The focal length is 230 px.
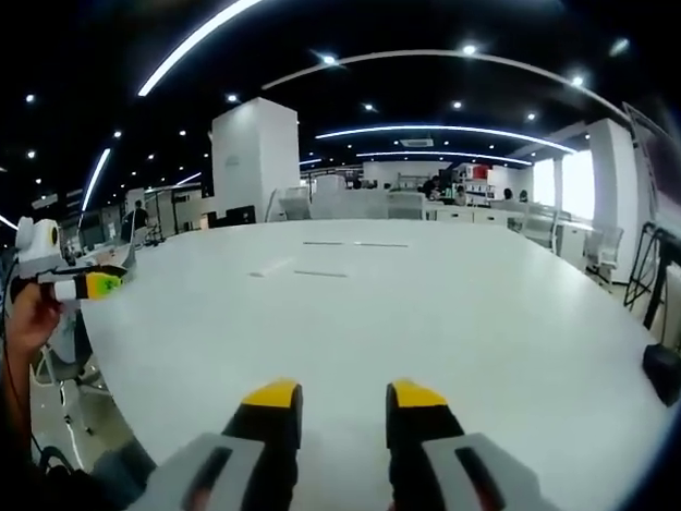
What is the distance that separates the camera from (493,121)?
3.571 metres

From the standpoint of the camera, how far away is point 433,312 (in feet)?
0.805

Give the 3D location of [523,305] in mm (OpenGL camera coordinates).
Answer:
(243, -61, -229)

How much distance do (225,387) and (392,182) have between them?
6.093 m

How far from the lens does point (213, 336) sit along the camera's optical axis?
21.5cm

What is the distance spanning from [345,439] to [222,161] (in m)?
3.658

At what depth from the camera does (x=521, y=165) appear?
465.1 centimetres

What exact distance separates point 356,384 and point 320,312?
0.402ft

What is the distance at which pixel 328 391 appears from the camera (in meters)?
0.144

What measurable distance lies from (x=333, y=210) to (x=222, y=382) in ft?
4.260

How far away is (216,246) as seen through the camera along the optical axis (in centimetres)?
77.5

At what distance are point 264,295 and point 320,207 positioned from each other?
1.143 metres

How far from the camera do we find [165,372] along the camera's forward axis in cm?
14.8

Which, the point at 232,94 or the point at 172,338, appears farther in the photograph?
the point at 232,94

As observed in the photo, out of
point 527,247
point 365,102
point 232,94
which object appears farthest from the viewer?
point 365,102

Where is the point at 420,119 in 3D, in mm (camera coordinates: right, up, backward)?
(1750, 3075, -4281)

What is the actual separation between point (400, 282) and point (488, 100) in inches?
180.78

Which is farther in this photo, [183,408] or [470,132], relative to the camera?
[470,132]

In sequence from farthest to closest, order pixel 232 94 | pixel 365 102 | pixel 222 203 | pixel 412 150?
pixel 412 150 → pixel 365 102 → pixel 222 203 → pixel 232 94

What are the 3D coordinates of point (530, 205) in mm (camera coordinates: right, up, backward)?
(1951, 566, -1748)

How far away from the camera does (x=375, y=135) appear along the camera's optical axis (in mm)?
5230

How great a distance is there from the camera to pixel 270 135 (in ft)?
9.437
